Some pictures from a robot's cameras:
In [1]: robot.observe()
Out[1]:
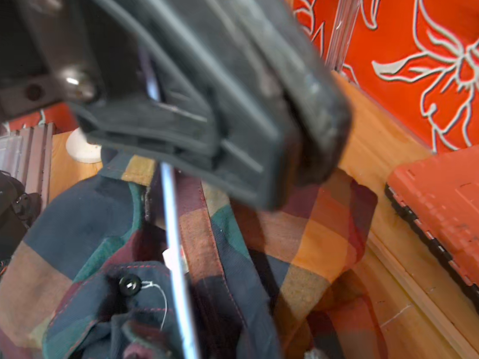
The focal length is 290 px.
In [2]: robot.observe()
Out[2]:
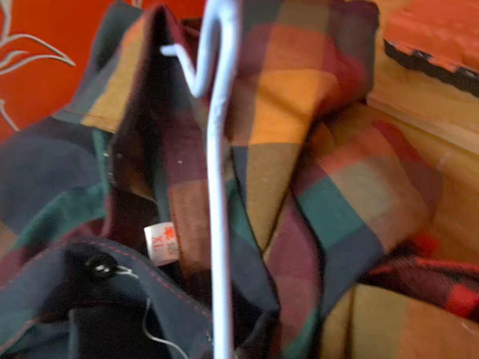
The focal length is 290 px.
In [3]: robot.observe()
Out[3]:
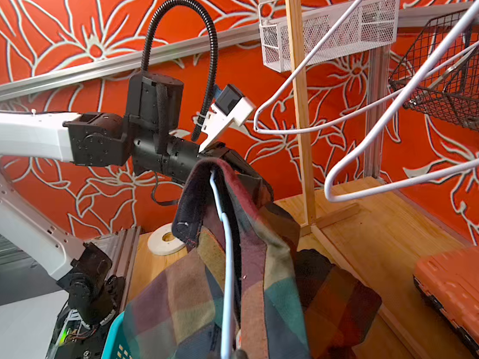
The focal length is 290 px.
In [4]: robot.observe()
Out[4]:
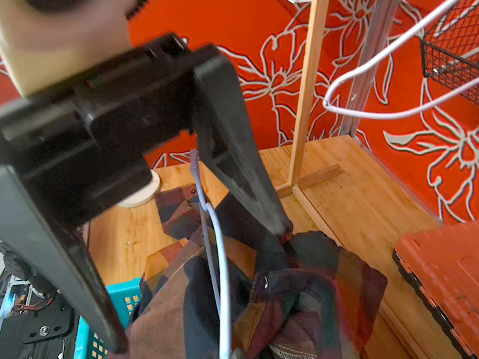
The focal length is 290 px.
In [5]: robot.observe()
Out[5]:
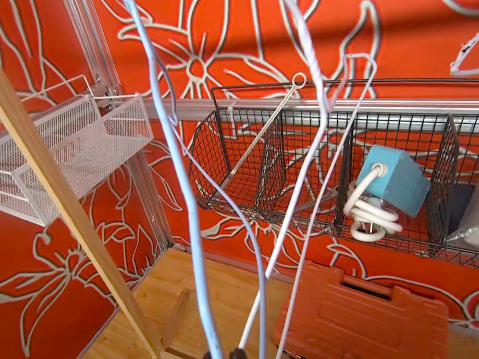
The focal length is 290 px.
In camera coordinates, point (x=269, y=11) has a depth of 431 mm.
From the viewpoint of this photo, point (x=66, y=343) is 601 mm away.
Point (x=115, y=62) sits 599 mm from the camera.
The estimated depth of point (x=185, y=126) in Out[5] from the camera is 605 mm.
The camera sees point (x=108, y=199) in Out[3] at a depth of 814 mm.
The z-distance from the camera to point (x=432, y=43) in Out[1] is 582 mm.
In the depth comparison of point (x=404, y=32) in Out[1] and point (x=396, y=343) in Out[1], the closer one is point (x=396, y=343) in Out[1].
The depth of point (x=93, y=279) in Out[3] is 504 mm.
